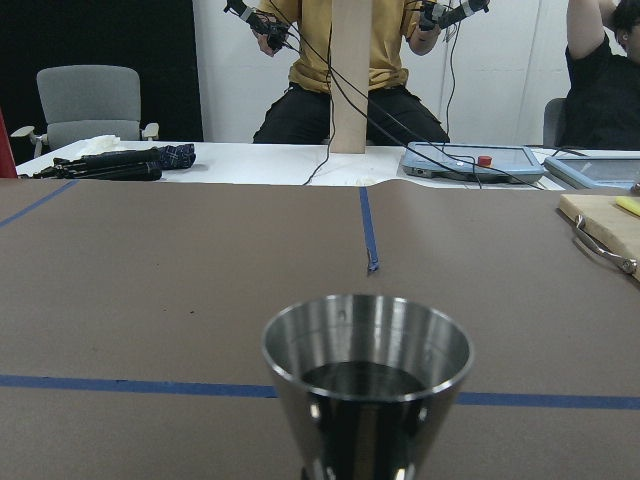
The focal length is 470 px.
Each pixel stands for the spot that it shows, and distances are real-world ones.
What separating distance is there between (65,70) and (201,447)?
229.8 centimetres

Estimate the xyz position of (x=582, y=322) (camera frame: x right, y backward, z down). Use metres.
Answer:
(0.198, -0.350, 0.060)

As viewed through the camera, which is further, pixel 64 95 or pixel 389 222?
pixel 64 95

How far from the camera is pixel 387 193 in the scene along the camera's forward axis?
61.0 centimetres

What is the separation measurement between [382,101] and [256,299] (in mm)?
1259

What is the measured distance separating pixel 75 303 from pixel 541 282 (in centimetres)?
38.8

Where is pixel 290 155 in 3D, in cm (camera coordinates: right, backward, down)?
(-7.8, -120.1, -22.5)

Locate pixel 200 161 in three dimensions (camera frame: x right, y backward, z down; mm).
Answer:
(-292, -1133, -198)

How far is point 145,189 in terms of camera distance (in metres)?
0.62

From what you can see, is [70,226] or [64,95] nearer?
[70,226]

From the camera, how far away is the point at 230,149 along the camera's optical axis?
1.25 metres

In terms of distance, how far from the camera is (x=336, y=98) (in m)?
1.17

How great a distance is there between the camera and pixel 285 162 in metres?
1.13

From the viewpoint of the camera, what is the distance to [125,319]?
34.7cm

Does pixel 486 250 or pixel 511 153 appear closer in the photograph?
pixel 486 250

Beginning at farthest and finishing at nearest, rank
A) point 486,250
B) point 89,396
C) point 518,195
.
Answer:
point 518,195
point 486,250
point 89,396

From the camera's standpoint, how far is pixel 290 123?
1.44 meters

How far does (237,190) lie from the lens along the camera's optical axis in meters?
0.62

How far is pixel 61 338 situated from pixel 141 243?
0.16m

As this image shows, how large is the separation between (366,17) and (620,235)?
0.84 m

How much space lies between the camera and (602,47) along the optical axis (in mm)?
1476

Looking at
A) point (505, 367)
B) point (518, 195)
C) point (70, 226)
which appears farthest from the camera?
point (518, 195)

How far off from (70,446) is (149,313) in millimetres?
125
